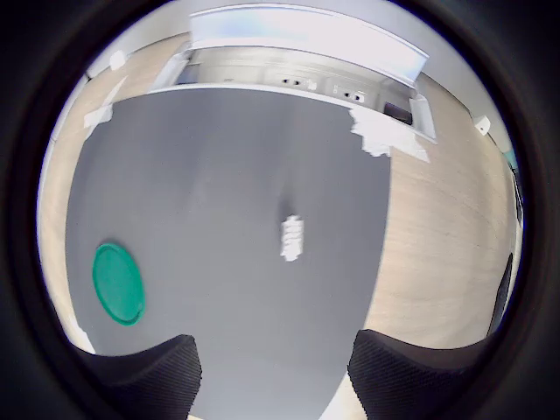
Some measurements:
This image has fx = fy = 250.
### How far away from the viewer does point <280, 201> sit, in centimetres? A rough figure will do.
It's about 19 centimetres away.

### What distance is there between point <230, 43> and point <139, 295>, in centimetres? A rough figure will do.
Close to 31 centimetres.

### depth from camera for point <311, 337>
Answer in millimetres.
The depth is 181 millimetres.

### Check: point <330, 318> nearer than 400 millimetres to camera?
Yes

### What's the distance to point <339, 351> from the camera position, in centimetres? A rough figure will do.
Somewhere near 18 centimetres.

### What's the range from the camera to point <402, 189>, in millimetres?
Roughly 199 millimetres.

